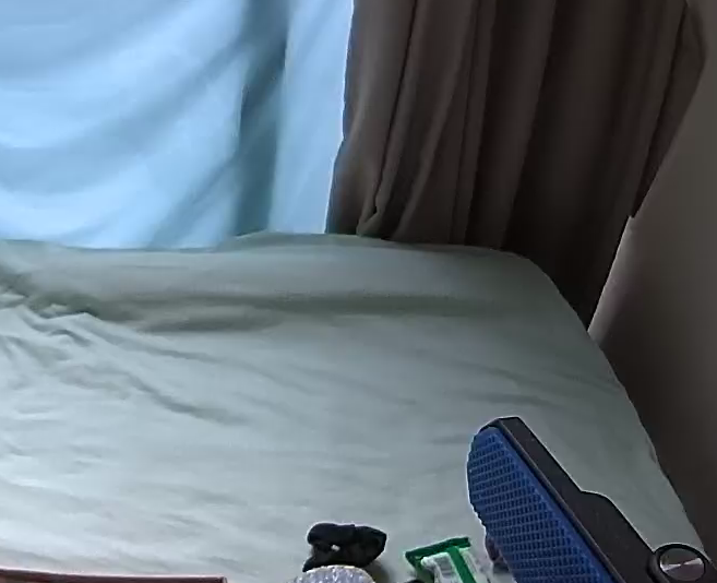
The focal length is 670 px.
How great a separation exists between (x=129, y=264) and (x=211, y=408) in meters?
0.291

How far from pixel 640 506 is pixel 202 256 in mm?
714

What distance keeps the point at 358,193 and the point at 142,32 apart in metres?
0.420

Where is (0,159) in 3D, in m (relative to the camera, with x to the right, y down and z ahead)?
(-0.591, -0.219, 0.993)

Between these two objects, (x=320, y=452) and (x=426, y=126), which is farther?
(x=426, y=126)

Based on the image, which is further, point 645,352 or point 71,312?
point 645,352

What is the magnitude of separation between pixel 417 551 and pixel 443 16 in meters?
0.644

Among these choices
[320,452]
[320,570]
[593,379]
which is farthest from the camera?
[593,379]

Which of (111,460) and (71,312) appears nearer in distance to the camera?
(111,460)

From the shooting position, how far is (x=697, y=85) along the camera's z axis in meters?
0.933

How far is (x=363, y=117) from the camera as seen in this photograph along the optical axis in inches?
36.11

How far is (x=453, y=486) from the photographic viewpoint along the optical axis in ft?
2.438

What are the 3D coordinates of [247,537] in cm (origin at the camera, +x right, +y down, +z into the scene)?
(-10.3, 25.2, 65.0)

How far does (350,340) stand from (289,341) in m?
0.083

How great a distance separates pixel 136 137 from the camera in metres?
1.041

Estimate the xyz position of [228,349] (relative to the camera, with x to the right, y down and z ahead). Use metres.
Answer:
(-0.168, 0.077, 0.869)

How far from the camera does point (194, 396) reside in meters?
0.799

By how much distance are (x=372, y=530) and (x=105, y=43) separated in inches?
31.61

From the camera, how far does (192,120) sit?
1.052 meters

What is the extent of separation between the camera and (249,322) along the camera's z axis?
0.904 m

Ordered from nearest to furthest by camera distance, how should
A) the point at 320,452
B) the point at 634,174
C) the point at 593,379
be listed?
the point at 320,452, the point at 593,379, the point at 634,174

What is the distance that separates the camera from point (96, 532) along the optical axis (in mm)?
616

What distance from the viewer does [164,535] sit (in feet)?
2.080
